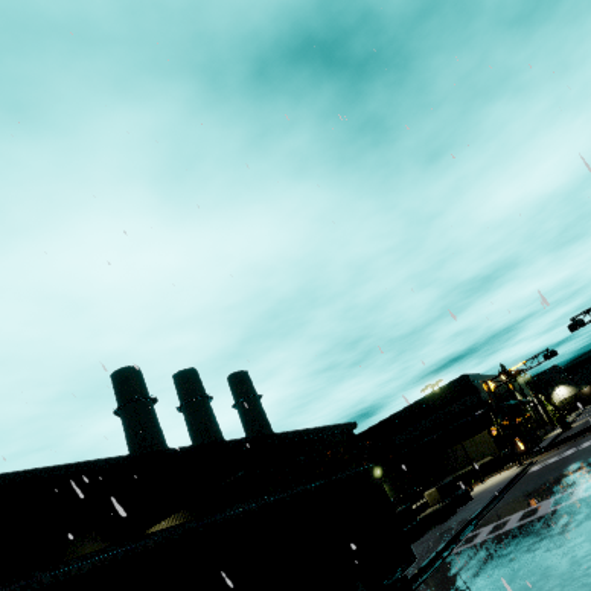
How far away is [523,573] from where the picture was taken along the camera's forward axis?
10840 mm

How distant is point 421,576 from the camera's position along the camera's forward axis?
16.4 metres

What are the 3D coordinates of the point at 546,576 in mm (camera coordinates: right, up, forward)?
(5613, -6271, 9773)

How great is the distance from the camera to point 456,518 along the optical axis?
2587 cm

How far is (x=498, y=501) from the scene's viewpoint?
25772mm

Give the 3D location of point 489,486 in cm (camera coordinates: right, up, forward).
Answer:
(1513, -1476, 3482)

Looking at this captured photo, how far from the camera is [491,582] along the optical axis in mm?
11503

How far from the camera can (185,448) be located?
31.1m

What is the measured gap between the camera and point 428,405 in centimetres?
5554

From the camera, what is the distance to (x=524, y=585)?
993 cm

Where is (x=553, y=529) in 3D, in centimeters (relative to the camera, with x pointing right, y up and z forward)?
(793, -715, 1342)

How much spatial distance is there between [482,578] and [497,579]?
1.00m

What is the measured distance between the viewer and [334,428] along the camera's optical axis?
45281 mm

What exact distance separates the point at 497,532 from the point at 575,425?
5923cm
